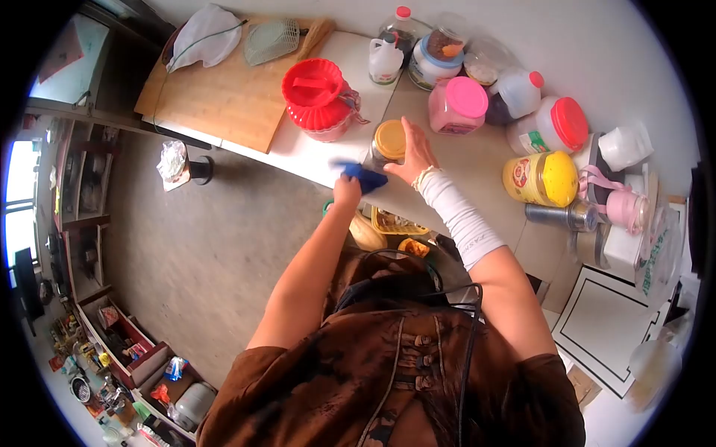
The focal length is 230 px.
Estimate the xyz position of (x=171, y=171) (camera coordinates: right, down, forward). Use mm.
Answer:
(-1006, -268, 920)

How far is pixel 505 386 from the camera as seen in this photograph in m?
0.147

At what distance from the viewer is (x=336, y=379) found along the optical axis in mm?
192

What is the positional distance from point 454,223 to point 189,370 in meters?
2.746

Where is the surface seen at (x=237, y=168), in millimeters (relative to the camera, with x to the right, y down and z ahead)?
(-776, -339, 1320)

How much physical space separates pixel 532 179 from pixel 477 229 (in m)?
0.346

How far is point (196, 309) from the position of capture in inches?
58.23

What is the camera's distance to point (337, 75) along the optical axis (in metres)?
0.404

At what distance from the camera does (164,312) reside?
58.24 inches

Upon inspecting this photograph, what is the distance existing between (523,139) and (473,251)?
0.496 m

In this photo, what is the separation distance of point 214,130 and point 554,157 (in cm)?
97.9

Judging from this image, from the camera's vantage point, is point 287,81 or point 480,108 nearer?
point 287,81

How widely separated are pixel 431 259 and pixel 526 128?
918 mm

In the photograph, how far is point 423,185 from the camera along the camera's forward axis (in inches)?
16.09

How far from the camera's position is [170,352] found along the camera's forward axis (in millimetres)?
1545

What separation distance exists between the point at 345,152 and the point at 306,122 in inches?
6.98

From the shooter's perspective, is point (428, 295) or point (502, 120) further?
point (502, 120)

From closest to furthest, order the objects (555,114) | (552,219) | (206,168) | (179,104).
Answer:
(555,114), (552,219), (179,104), (206,168)

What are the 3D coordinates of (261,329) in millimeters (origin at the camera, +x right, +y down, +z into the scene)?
(-134, 152, 274)

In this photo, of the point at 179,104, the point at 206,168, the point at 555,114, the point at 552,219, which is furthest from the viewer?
the point at 206,168

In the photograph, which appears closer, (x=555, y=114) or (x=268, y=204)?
(x=555, y=114)

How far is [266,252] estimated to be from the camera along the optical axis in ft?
4.468

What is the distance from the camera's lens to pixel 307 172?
0.631 m
